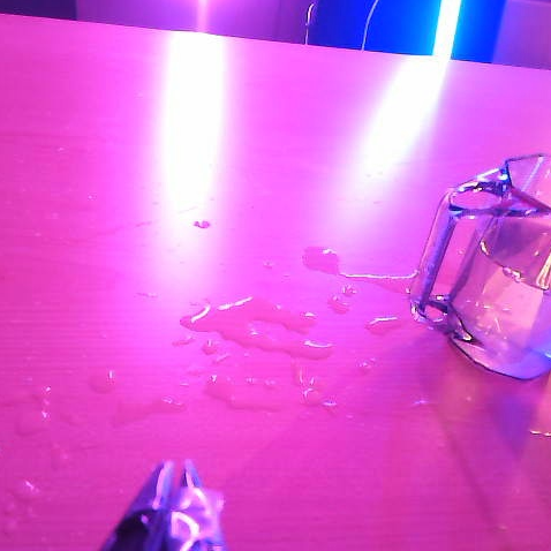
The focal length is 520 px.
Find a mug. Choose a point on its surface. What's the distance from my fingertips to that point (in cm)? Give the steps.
Where the fingertips would meet: pixel (175, 485), depth ≈ 9.5 cm
Mug: pixel (499, 285), depth ≈ 26.7 cm
Forward = object depth - fingertip depth = 26.7 - 9.5 = 17.2 cm
Right of the fingertips ≈ 14.8 cm
Down from the fingertips ≈ -3.3 cm
Straight-line distance = √(forward² + right² + down²) = √(17.2² + 14.8² + (-3.3)²) = 22.9 cm
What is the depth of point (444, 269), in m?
0.373
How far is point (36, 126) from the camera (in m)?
0.495
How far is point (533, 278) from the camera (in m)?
0.252
